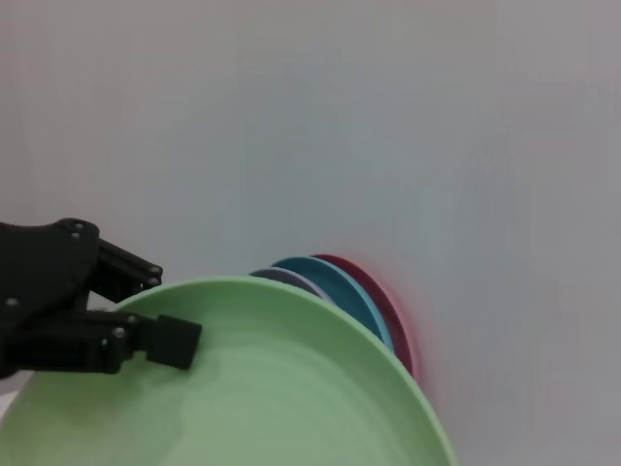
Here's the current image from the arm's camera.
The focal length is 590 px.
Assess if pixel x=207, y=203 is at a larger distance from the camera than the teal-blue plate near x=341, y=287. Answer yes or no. Yes.
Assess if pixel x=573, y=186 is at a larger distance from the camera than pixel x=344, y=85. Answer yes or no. No.
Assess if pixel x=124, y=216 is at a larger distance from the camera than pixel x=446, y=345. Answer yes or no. Yes.
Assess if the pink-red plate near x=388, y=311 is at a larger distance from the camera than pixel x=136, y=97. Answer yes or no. No.
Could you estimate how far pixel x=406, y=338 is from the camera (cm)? 49.7 centimeters.
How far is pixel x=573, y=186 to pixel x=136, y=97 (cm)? 50.3 centimeters.
